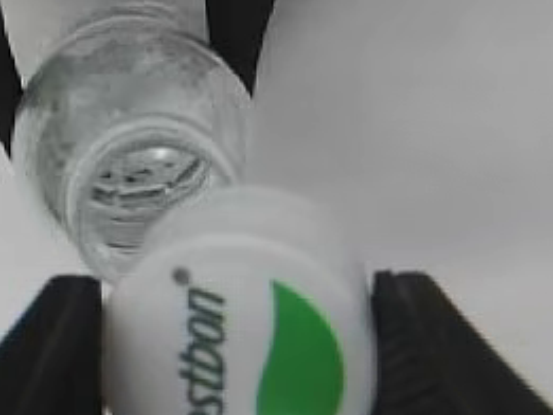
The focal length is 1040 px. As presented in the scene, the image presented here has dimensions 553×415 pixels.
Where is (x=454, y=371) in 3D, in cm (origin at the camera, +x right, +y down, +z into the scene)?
(1.6, 1.5, 9.5)

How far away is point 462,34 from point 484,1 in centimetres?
1.4

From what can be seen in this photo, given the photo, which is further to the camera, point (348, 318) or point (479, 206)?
point (479, 206)

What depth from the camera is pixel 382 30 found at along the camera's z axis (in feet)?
1.165

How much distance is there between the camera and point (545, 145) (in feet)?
1.213

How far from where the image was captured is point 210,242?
108mm

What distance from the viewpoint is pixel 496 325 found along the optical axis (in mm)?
379

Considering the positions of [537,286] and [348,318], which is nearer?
[348,318]

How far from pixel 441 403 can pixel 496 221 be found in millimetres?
288

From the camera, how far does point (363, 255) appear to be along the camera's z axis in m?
0.368

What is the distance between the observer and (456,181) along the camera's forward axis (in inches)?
14.48

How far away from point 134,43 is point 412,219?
0.507 ft

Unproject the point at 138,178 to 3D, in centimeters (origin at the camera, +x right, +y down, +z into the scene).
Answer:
(-3.0, -0.6, 22.2)

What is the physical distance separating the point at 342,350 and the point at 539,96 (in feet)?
0.908

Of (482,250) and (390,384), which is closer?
(390,384)

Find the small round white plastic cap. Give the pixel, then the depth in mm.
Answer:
(240, 369), 109 mm

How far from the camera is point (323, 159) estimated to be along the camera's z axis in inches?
14.19

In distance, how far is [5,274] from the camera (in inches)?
13.88
